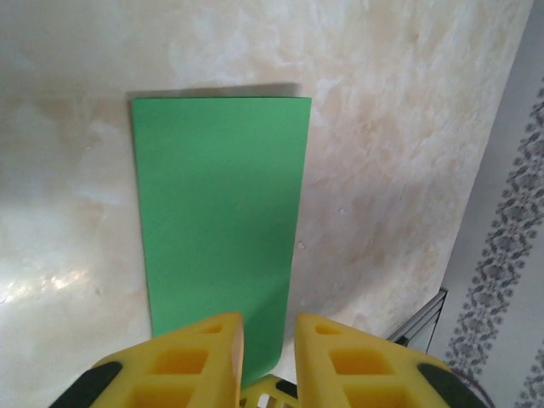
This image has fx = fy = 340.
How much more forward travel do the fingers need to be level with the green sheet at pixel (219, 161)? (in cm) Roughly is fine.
9 cm
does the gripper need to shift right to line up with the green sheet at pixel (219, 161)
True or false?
false
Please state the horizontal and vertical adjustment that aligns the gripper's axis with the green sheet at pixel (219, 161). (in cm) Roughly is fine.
2 cm to the left / 2 cm up
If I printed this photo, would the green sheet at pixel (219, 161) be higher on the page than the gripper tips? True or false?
true
